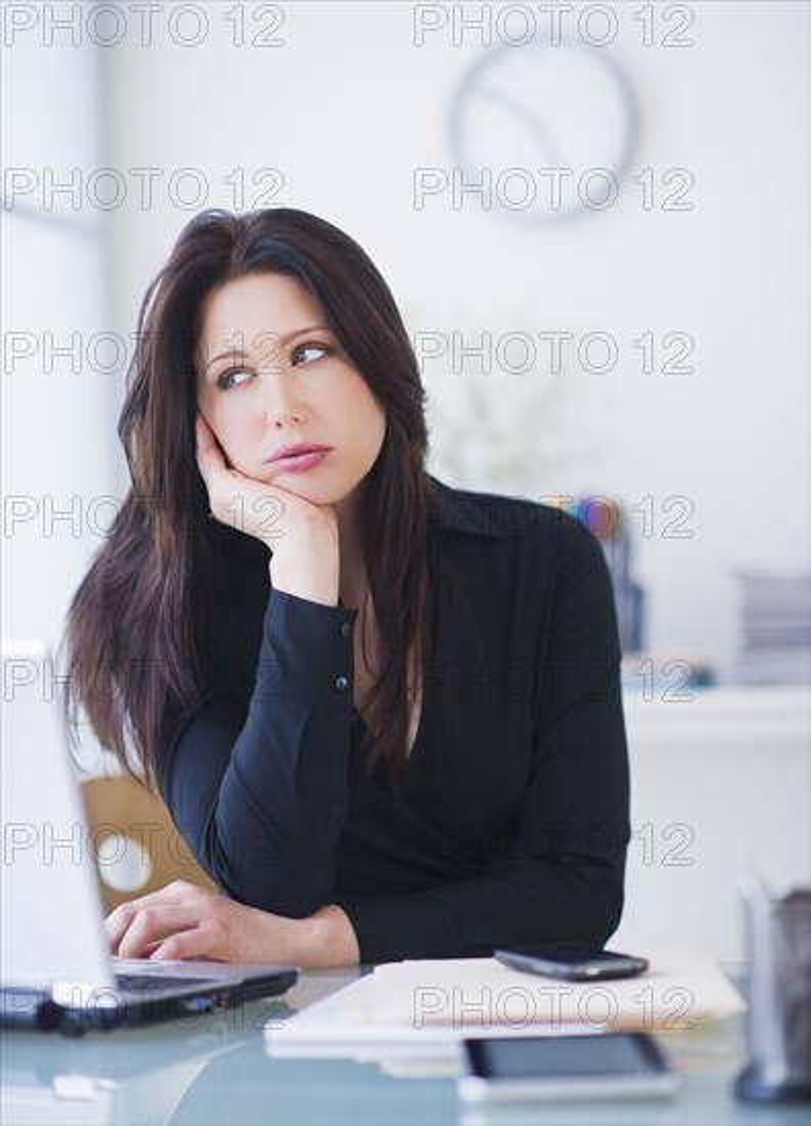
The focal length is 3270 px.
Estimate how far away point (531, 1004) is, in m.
2.160
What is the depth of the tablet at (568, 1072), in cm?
205.6
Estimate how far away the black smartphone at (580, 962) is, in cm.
225.7
